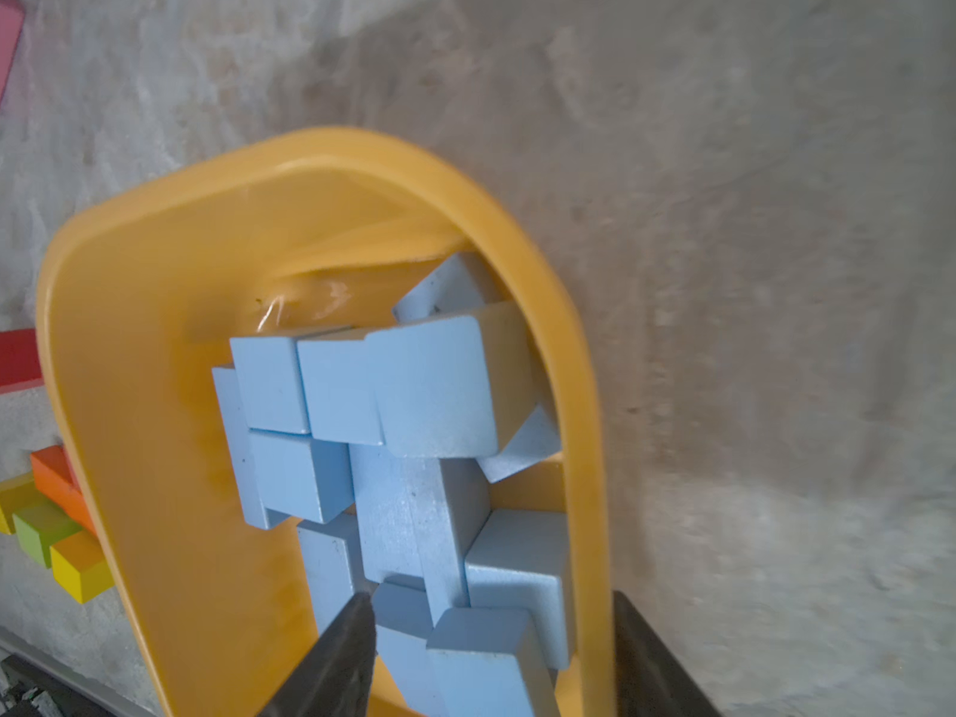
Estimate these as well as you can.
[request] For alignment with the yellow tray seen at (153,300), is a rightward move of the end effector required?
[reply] no
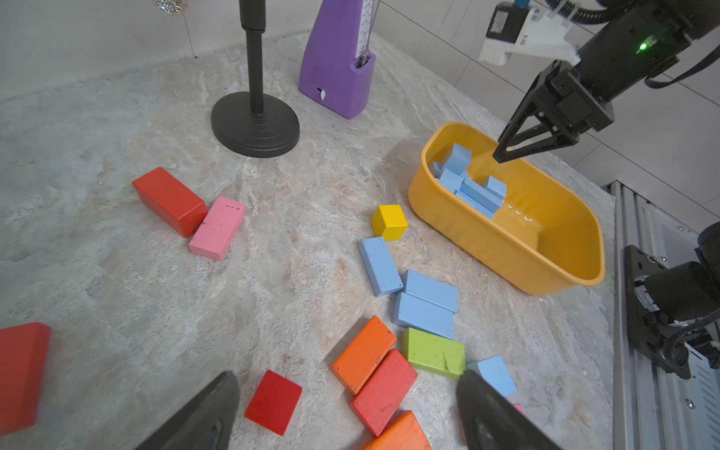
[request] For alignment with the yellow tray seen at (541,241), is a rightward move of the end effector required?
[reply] yes
